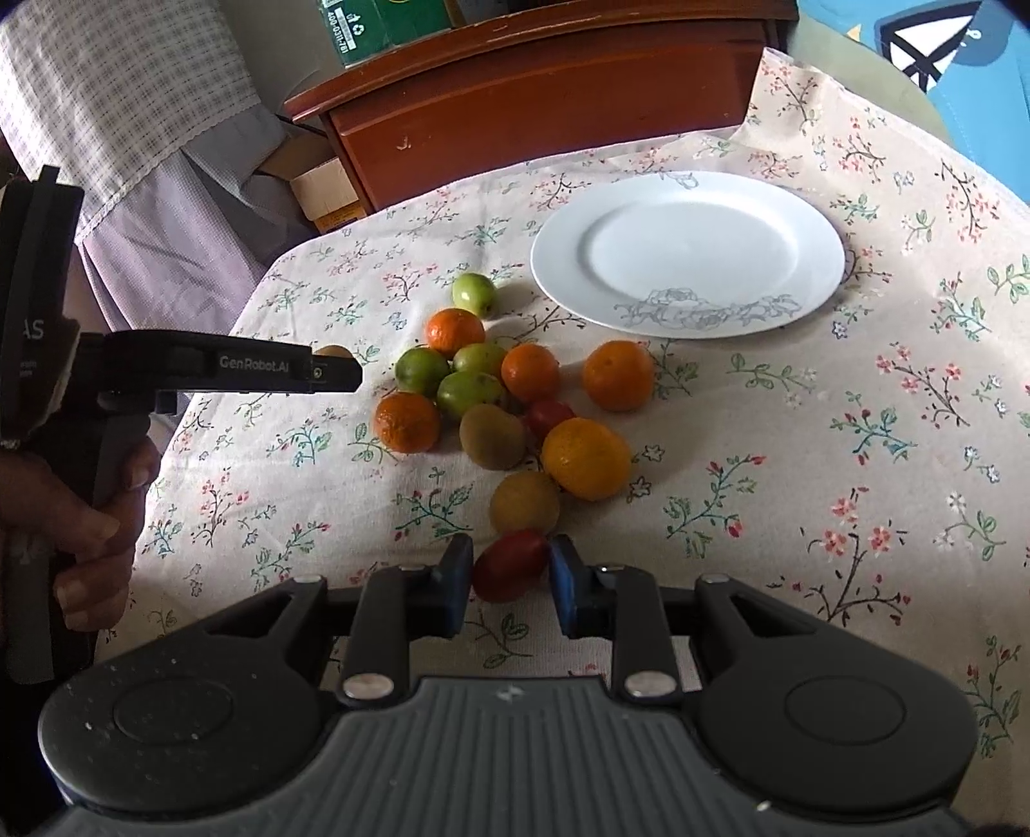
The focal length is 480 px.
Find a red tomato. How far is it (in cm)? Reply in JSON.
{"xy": [513, 562], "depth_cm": 13.7}
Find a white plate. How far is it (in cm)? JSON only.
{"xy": [670, 253], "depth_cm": 28.0}
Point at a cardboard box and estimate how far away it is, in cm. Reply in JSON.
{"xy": [373, 36], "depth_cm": 30.7}
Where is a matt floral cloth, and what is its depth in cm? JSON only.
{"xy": [842, 460], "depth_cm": 16.5}
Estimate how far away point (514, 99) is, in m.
0.37
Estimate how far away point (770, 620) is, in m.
0.07
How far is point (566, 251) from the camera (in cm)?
30.1
